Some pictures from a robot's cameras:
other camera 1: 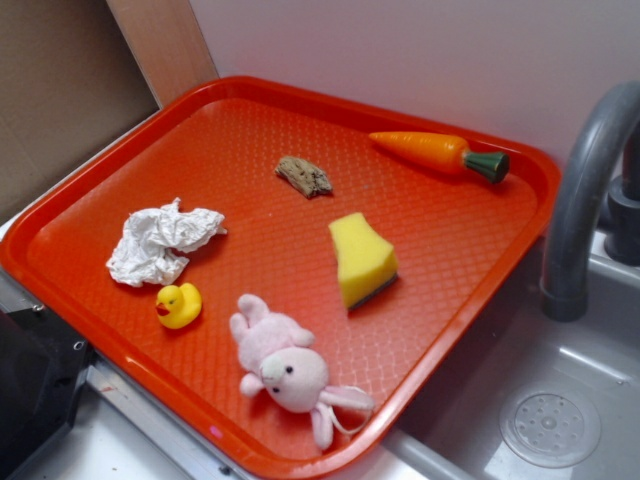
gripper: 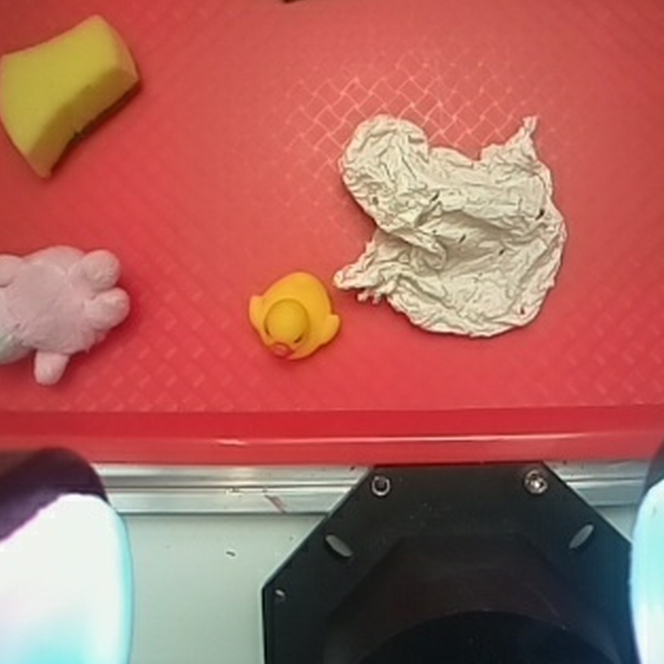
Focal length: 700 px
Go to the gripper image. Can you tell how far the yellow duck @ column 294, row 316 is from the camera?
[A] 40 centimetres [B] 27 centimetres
[B] 27 centimetres

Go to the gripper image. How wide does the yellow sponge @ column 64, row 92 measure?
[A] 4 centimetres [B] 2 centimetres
[A] 4 centimetres

